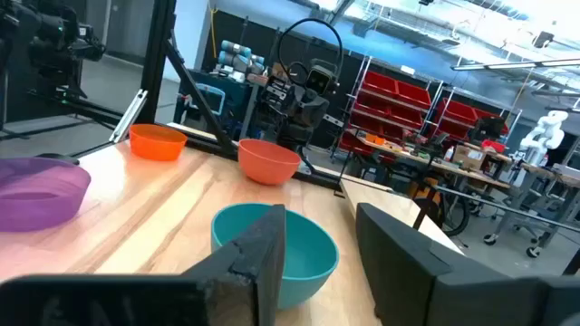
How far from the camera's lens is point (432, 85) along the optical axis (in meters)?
4.50

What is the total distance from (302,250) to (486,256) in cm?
326.6

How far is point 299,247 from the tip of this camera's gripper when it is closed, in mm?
294

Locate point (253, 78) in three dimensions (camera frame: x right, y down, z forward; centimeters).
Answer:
(-31.6, -73.2, 245.9)

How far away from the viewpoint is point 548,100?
4.46 m

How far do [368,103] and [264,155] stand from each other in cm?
361.0

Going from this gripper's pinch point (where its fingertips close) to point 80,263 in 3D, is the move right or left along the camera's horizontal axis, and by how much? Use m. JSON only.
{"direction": "left", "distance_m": 0.232}

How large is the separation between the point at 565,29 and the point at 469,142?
1742mm

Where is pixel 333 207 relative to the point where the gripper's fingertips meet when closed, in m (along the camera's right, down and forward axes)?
(0.087, 0.077, 0.554)

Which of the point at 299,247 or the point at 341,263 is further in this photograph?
the point at 341,263

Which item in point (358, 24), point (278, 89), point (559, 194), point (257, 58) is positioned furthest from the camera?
point (358, 24)

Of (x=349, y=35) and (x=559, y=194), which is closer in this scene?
(x=559, y=194)

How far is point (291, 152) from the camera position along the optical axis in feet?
2.39

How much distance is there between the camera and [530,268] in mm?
2916

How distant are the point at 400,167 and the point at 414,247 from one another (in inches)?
133.59

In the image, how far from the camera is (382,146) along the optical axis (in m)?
3.13

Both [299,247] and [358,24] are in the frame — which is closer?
[299,247]

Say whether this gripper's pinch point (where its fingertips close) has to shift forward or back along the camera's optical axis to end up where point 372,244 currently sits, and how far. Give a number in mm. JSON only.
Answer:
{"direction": "back", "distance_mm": 20}

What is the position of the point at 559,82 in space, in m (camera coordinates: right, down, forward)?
(4.041, -1.243, 4.358)

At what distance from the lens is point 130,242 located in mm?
356

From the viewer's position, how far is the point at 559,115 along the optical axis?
9.318ft

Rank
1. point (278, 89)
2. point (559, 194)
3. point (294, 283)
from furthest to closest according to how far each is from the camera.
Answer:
point (559, 194) > point (278, 89) > point (294, 283)

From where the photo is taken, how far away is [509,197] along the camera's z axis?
130.39 inches

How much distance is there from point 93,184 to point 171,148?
0.18 m

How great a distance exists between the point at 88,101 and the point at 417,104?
4.04 metres

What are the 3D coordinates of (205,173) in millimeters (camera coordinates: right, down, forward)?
(-182, 17, 623)

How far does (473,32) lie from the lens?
4275 mm
